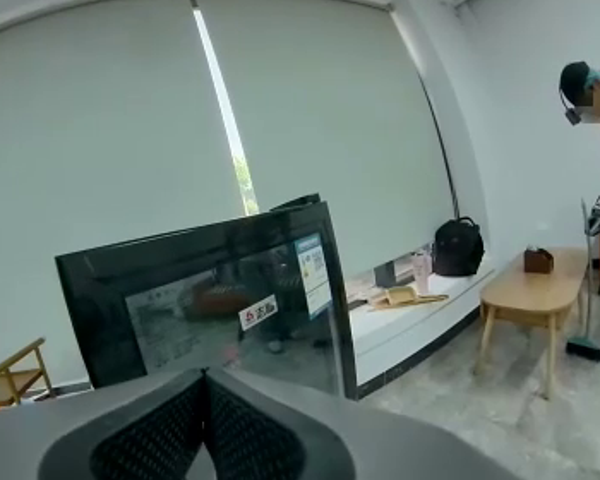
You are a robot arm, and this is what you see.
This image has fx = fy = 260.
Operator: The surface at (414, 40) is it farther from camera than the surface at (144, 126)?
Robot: yes
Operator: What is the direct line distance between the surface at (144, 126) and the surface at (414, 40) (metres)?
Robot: distance from the surface at (144, 126) to the surface at (414, 40) is roughly 2.48 m
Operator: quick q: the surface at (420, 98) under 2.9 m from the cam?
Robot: yes
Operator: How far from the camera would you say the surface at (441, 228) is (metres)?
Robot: The distance from the camera to the surface at (441, 228) is 2.11 m.
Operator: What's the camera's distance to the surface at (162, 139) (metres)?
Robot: The range from the camera to the surface at (162, 139) is 1.11 m.
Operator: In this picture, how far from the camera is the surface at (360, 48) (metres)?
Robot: The depth at the surface at (360, 48) is 1.85 m.
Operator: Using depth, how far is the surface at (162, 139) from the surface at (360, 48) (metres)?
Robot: The real-world distance between the surface at (162, 139) and the surface at (360, 48) is approximately 1.70 m.
